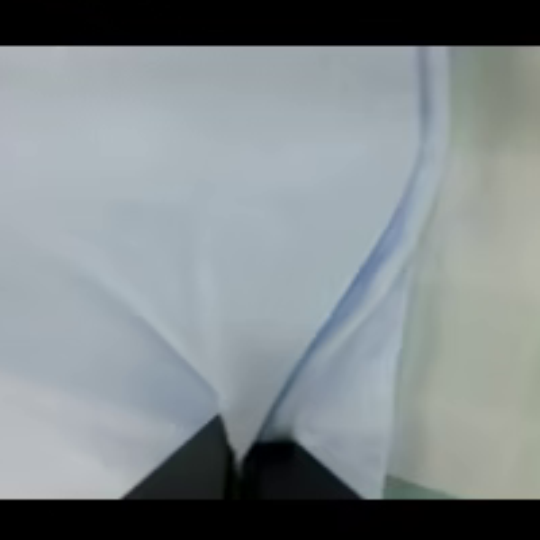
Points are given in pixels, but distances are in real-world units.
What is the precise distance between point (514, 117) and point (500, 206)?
2.5 centimetres

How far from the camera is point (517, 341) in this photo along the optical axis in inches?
7.84

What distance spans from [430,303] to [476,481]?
0.07 metres

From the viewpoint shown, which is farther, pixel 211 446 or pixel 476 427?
pixel 476 427

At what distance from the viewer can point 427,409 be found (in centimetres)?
22.3

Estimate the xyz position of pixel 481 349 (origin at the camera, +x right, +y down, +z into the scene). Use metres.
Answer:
(0.069, 0.026, 0.205)

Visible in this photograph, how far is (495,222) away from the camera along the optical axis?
0.19 metres

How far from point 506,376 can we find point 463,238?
48 millimetres

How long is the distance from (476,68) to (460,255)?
2.14 inches

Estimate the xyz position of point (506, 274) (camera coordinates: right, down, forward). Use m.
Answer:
(0.072, 0.001, 0.193)

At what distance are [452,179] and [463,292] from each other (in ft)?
0.12

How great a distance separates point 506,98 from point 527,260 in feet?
0.15

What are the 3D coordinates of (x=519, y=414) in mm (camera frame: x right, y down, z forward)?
(82, 48, 208)

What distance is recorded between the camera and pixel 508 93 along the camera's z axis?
177 mm

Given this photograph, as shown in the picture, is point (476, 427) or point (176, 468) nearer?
point (176, 468)

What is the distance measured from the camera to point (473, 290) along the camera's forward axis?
0.656 ft

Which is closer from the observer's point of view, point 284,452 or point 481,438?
point 284,452

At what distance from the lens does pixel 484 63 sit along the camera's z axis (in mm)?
178

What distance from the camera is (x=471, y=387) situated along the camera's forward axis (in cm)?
21.2

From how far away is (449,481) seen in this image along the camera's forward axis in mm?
230

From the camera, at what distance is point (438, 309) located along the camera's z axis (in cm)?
20.8
